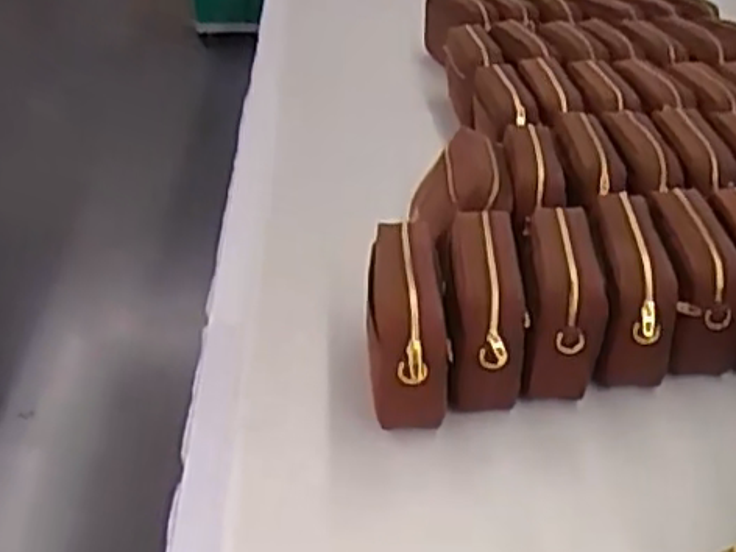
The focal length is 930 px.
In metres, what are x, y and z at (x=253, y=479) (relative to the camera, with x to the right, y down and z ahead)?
(-0.096, 0.173, 0.800)

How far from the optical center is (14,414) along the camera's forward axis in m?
2.013

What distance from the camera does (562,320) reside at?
2.495 ft

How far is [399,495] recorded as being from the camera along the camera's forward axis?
29.84 inches

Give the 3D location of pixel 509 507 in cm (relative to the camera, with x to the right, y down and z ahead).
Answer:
(11.3, 18.6, 73.0)

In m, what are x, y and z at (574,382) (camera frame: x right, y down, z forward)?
(0.184, 0.095, 0.808)

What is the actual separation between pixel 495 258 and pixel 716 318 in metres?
0.205

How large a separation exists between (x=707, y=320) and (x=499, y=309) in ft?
0.619

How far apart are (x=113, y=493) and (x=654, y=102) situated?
1601 mm

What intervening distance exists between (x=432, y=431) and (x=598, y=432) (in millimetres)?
143

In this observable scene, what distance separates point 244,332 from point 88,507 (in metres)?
1.443

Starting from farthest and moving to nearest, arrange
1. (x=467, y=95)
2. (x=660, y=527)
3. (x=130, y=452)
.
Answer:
(x=130, y=452)
(x=467, y=95)
(x=660, y=527)

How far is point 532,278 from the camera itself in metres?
0.880

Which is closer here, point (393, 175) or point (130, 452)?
point (393, 175)

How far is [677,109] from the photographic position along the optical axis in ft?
3.600

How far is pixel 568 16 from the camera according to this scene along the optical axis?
1407 millimetres

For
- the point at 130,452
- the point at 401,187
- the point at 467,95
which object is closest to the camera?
the point at 467,95

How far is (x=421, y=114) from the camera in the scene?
161.8cm

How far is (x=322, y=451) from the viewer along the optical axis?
32.04 inches

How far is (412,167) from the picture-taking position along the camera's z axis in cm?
164.7

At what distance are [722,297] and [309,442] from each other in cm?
38.8

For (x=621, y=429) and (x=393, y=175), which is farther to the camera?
(x=393, y=175)

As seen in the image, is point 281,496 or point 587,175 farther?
point 587,175
